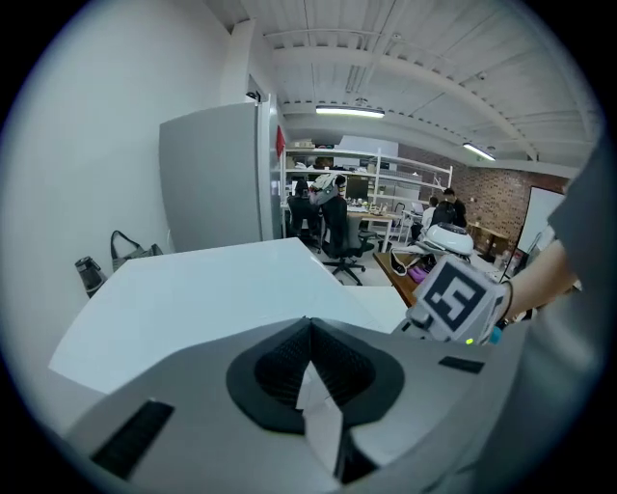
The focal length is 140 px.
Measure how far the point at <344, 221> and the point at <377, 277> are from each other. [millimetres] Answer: 1242 millimetres or so.
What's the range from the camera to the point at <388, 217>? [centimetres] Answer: That's 228.9 centimetres.
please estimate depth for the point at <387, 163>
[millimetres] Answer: The camera is 3252 millimetres from the point at <387, 163>.
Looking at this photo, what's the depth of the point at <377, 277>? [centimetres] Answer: The depth is 221.2 centimetres.
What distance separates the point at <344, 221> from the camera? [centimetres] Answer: It's roughly 159.5 centimetres from the lens.
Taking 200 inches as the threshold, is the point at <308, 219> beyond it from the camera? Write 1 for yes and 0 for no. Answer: 0
